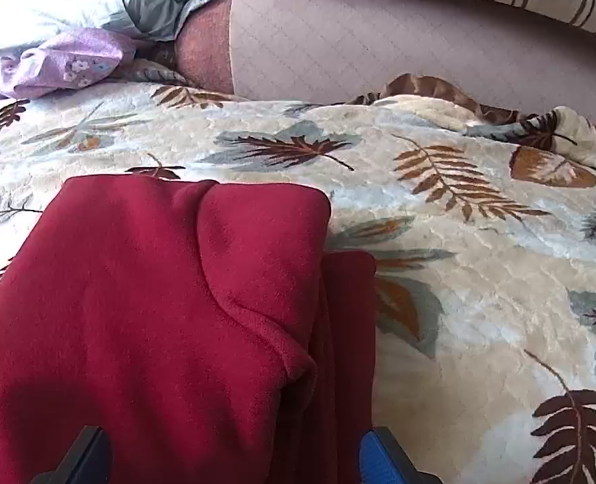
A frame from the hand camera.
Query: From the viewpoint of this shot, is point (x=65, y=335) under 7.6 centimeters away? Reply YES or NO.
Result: NO
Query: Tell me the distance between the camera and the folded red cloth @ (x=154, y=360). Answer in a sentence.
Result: The distance from the camera to the folded red cloth @ (x=154, y=360) comes out to 15.5 centimeters.
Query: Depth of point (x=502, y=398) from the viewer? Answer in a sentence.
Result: The distance between the lens and point (x=502, y=398) is 20.6 centimeters.
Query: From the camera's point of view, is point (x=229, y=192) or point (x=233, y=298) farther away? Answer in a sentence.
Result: As for point (x=233, y=298) and point (x=229, y=192), the farther away is point (x=229, y=192).
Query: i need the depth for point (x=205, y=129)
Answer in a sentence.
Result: In this image, the depth of point (x=205, y=129) is roughly 46.6 centimeters.
